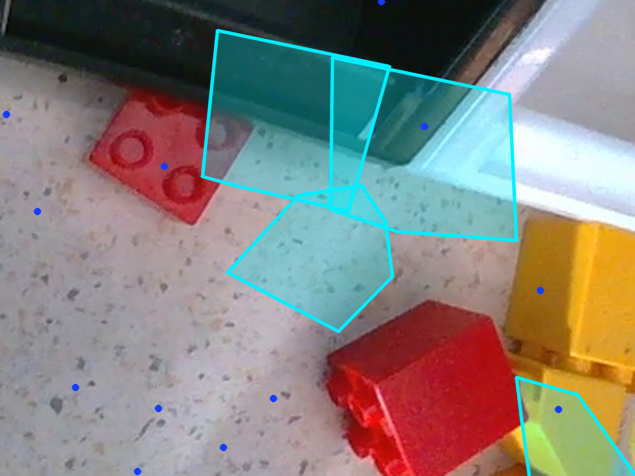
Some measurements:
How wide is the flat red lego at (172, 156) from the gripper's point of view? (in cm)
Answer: 3.2
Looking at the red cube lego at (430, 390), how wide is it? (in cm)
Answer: 5.1
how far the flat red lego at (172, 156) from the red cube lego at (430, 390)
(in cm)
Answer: 9.0
